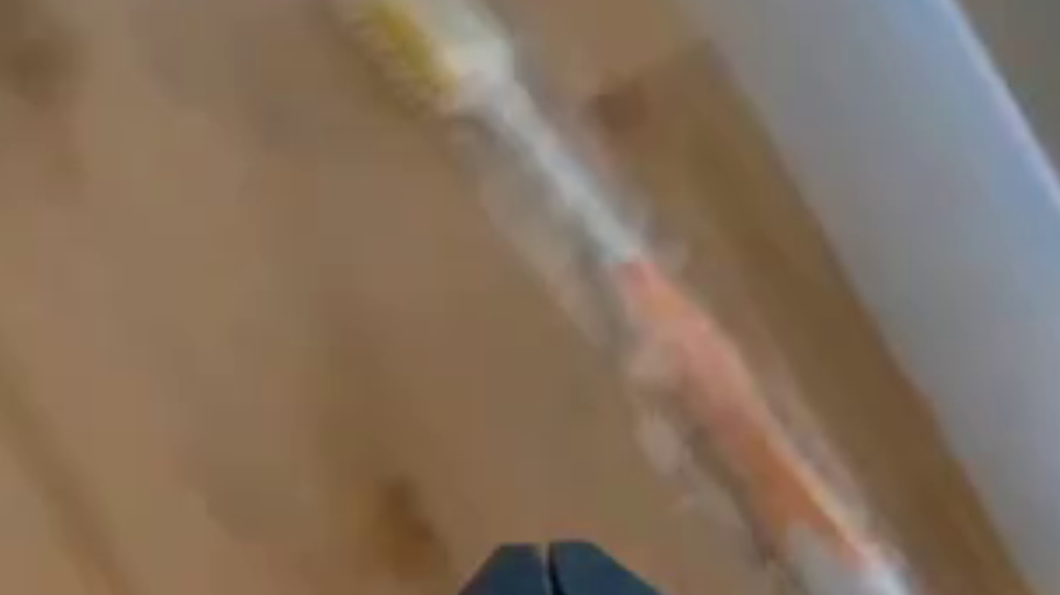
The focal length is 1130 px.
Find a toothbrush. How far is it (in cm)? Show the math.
Position in the image: (435, 36)
Endpoints: (652, 413), (736, 349)
Span in the image = √((736 - 652)² + (413 - 349)²) = 106 px
Physical span ≈ 1.8 cm
Depth = focal length × physical span / span in the image = 1130 × 1.8 / 106 = 19.2 cm
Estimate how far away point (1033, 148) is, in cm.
19.2
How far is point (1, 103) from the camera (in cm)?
17.6
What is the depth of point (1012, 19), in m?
0.19
